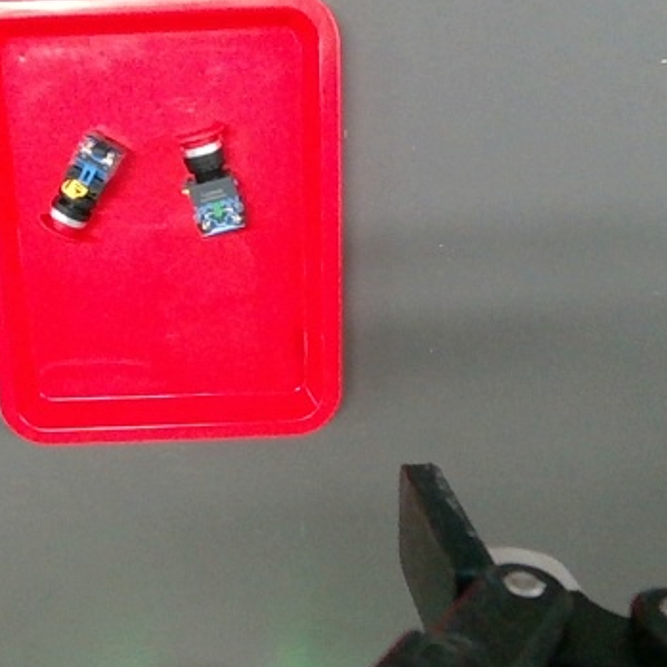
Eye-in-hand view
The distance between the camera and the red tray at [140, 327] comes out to 23 in.
